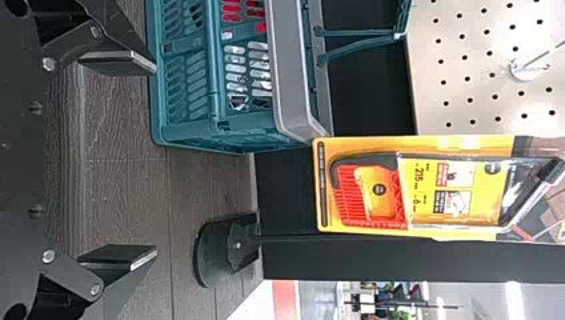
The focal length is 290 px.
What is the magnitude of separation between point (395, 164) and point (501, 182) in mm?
105

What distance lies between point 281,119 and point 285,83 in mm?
29

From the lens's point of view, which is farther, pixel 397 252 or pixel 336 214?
pixel 397 252

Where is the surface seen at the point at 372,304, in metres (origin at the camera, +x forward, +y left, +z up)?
(3.402, -1.010, -1.728)

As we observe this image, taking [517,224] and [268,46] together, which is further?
[517,224]

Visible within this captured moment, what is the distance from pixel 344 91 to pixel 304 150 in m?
0.12

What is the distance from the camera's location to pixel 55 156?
0.19 meters

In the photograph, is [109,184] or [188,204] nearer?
[109,184]

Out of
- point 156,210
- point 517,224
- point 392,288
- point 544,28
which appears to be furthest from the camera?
point 392,288

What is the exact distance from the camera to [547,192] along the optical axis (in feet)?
0.91

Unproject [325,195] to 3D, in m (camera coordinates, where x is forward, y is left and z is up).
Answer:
(0.327, -0.044, -0.041)

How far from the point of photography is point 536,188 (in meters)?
0.27

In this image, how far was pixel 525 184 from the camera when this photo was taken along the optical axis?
10.99 inches

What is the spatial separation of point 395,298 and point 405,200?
11.952 ft

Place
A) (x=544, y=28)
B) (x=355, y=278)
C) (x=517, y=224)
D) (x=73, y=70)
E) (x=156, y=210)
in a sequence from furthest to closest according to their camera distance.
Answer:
(x=355, y=278) > (x=544, y=28) > (x=517, y=224) > (x=156, y=210) > (x=73, y=70)

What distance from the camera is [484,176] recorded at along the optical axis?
0.939 feet

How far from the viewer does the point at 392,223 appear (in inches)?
12.42

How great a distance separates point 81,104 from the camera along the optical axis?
204 mm

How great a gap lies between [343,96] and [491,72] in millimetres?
195

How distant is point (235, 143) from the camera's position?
0.36m

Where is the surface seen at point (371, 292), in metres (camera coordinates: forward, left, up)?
(3.417, -0.997, -1.592)

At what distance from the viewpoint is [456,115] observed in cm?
38.4

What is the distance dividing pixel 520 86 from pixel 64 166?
0.49 m
